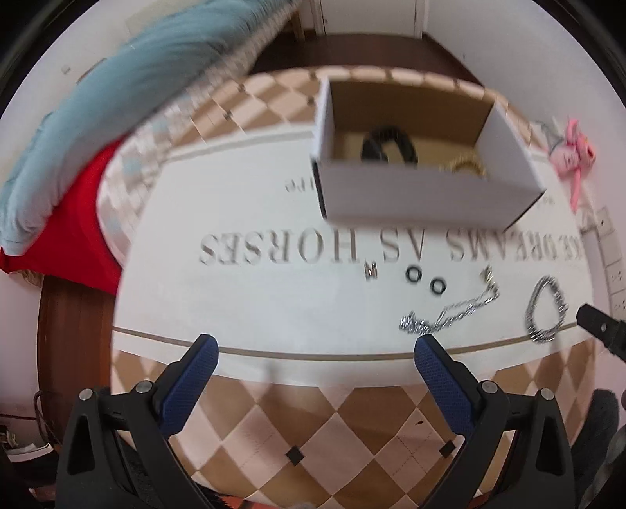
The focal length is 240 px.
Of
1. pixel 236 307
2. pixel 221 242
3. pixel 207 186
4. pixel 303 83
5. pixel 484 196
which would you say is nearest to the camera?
pixel 484 196

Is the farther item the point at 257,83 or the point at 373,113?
the point at 257,83

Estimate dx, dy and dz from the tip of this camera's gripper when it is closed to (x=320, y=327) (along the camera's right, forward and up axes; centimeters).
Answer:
(0.5, 4.5, -1.1)

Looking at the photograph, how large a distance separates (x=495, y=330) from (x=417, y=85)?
0.758 ft

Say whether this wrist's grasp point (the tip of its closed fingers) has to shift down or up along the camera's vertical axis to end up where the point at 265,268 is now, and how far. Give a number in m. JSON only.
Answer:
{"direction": "up", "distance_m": 0.033}

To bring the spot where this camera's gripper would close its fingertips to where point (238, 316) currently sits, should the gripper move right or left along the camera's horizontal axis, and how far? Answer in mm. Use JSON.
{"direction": "left", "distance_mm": 61}

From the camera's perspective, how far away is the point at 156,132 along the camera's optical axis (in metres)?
0.274

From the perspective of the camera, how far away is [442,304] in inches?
6.60

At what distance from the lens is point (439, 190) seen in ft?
0.475

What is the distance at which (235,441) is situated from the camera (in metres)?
0.150

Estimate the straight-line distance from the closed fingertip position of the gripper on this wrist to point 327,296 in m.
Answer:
0.054

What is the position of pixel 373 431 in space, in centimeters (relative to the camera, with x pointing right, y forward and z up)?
(4.3, 14.3, -12.2)

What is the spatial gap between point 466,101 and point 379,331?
0.239m

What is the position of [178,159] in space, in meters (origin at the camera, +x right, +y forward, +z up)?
(-0.184, 0.266, 0.144)

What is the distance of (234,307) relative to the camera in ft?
0.617

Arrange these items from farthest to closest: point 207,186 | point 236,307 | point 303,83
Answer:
1. point 303,83
2. point 207,186
3. point 236,307

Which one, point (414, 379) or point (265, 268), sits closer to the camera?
point (414, 379)

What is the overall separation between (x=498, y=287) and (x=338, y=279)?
0.143m

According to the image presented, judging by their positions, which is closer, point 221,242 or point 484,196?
point 484,196

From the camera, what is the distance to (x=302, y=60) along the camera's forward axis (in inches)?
44.90

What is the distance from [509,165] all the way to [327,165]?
0.576 ft

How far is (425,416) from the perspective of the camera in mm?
141

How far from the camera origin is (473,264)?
174 mm

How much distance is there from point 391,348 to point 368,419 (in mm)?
57

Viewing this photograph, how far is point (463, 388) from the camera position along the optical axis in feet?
0.213

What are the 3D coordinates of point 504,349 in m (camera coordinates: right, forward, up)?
(0.160, 0.146, -0.070)

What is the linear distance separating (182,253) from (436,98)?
0.974 ft
